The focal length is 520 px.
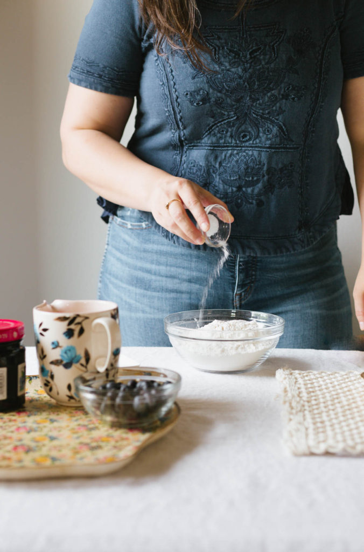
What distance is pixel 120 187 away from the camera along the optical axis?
0.99 m

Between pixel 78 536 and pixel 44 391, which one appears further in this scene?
pixel 44 391

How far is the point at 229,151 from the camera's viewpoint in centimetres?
106

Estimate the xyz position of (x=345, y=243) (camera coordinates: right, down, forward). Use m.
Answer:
(0.57, -0.11, 1.81)

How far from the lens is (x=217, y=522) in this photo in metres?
0.40

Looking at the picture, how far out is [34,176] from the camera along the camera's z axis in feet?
6.28

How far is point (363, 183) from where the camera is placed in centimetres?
119

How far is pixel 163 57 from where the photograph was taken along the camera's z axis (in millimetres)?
1044

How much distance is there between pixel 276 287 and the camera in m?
1.10

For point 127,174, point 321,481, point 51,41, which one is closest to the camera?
point 321,481

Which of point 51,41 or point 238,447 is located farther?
point 51,41

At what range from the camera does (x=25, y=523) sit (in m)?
0.40

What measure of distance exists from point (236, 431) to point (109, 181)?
1.97ft

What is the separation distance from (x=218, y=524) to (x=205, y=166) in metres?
0.78

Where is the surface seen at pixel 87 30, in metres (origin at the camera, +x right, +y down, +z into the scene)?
(-0.19, -0.50, 1.06)

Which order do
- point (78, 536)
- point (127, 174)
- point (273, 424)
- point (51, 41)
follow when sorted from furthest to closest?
1. point (51, 41)
2. point (127, 174)
3. point (273, 424)
4. point (78, 536)

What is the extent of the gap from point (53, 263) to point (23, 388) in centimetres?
141

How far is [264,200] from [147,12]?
43cm

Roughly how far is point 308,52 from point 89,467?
0.92 m

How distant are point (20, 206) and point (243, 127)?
3.65 ft

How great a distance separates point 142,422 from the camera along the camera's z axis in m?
0.53

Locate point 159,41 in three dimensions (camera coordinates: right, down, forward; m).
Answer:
(-0.04, -0.46, 1.02)

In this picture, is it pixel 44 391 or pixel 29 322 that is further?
pixel 29 322
